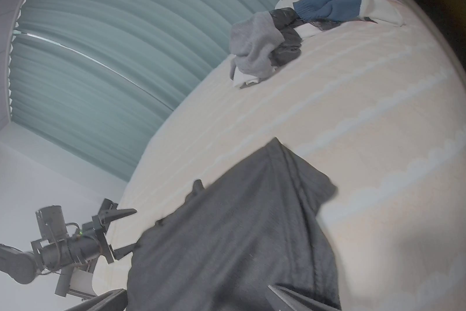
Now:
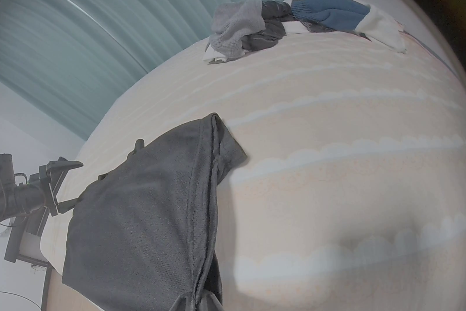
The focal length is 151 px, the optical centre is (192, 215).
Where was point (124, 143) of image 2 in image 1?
[174, 183]
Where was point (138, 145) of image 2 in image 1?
[196, 186]
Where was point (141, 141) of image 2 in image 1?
[199, 182]
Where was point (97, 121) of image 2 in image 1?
[135, 162]
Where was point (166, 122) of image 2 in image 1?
[218, 157]
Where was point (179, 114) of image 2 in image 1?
[231, 146]
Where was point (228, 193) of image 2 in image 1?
[329, 236]
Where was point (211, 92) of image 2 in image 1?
[259, 117]
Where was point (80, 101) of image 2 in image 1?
[116, 146]
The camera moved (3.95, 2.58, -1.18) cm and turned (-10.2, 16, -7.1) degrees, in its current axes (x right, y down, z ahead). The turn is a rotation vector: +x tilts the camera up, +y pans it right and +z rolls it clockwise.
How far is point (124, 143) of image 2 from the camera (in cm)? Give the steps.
Same point in image 1: (174, 183)
Lens distortion: too large to triangulate
Estimated depth ≈ 32.2 cm
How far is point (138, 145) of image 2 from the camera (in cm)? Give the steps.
Same point in image 1: (196, 186)
Lens distortion: too large to triangulate
Estimated depth ≈ 21.9 cm
